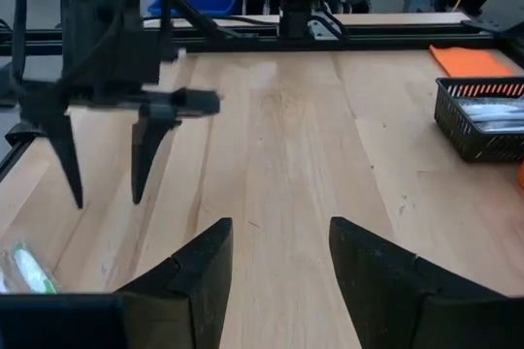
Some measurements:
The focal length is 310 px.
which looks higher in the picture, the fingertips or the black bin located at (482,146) The black bin located at (482,146) is higher in the picture.
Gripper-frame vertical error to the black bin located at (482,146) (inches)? Shift 1.3in down.
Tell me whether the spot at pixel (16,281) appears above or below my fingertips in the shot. The spot at pixel (16,281) appears below the fingertips in the shot.
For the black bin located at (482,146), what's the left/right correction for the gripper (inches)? It comes to 9.4in to the right.
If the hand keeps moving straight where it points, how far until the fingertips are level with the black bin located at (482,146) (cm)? 22.9cm forward.
